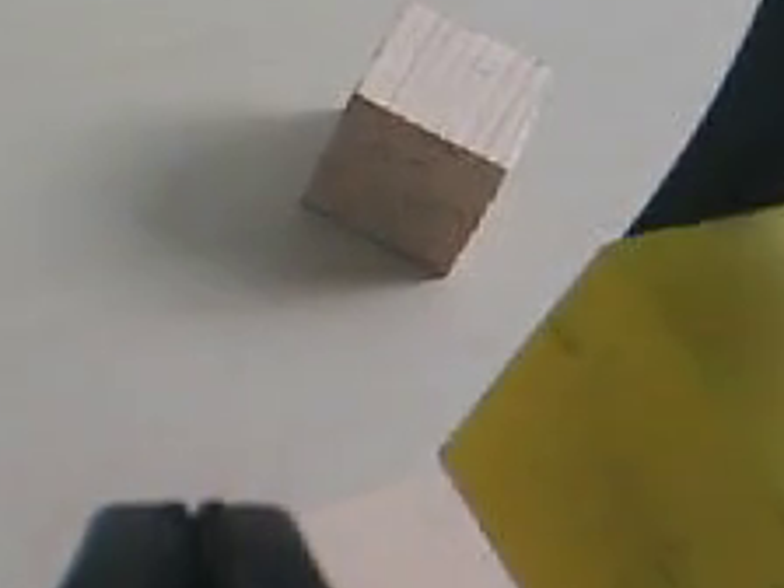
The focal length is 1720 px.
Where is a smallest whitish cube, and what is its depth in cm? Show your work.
Location: (442, 113)
Edge pixels: (371, 240), (486, 36)
Size in the image = sqrt((486 - 371)^2 + (240 - 36)^2) = 234 px
Actual size ≈ 6.9 cm
Depth = focal length * actual size / size in the image = 1720 * 6.9 / 234 = 50.7 cm
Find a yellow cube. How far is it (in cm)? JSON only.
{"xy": [761, 418], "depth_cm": 24.3}
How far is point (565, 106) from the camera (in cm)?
57.9
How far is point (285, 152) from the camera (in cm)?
53.1
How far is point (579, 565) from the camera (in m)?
0.26
